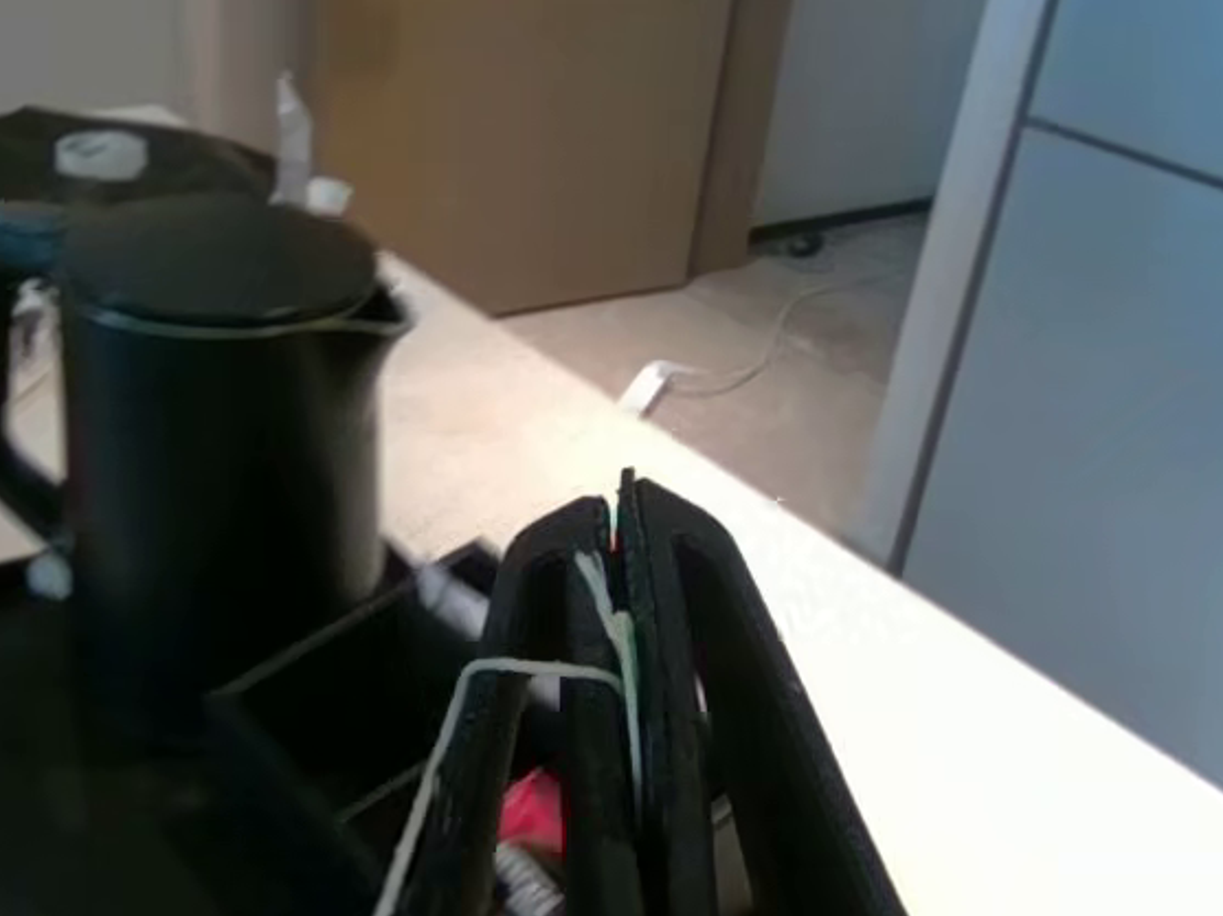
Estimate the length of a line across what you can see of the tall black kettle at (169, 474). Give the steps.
True span ≈ 21.7 cm
Edges: (149, 741), (191, 196)
Apparent span = √((191 − 149)² + (741 − 196)²) = 547 px
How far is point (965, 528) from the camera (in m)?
1.901
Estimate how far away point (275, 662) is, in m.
0.518
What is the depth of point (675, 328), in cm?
304.5
